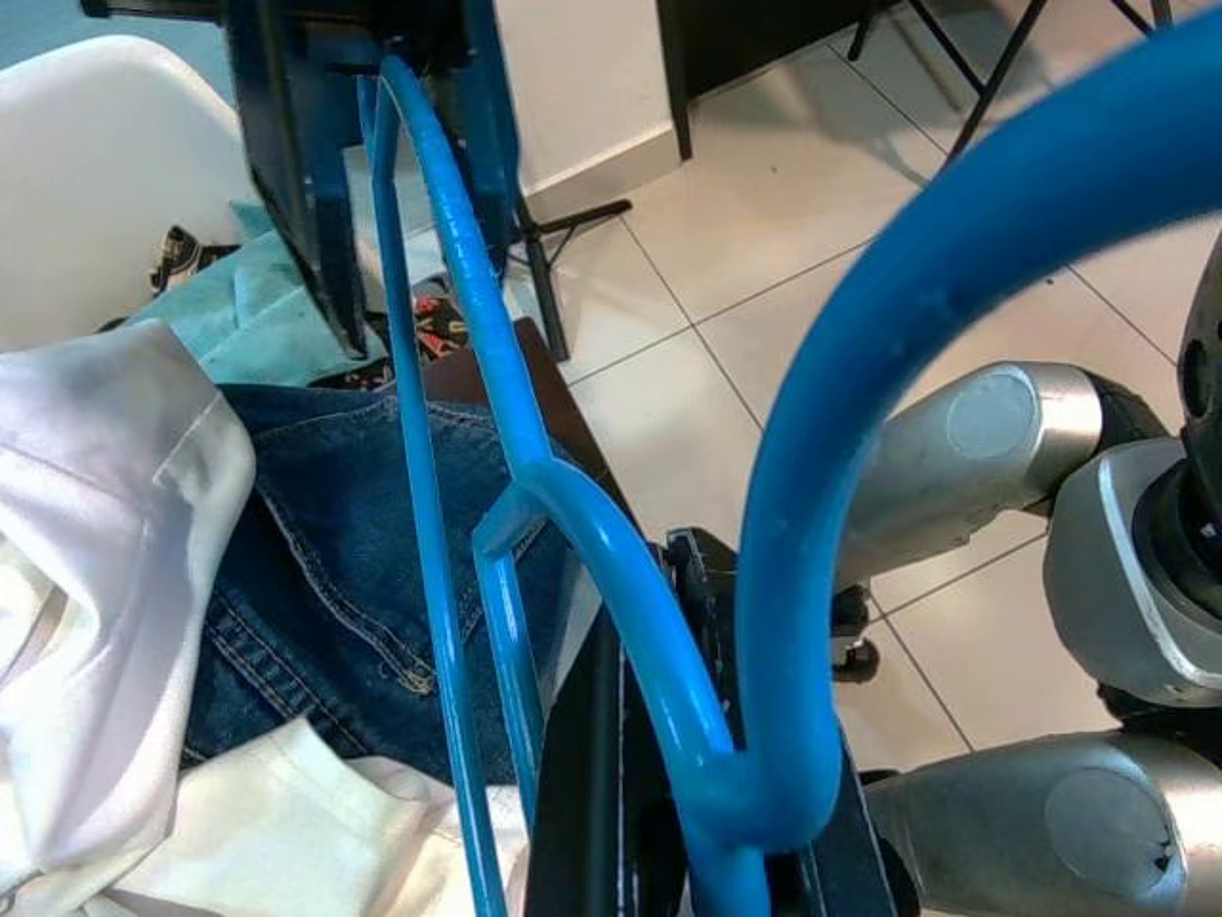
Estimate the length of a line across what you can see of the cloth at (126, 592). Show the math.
Physical size ≈ 16.3 cm
Opposite edges: (126, 329), (126, 849)
Size in pixels = 849 − 329 = 520 px
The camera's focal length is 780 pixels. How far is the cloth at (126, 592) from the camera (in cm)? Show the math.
Distance from the camera = focal length × physical size / size in pixels = 780 × 16.3 / 520 = 24.4 cm
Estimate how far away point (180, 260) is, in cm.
68.2
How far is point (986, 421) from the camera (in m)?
0.394
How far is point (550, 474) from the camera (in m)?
0.088
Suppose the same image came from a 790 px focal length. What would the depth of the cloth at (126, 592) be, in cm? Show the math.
Distance from the camera = focal length × physical size / size in pixels = 790 × 16.3 / 520 = 24.8 cm
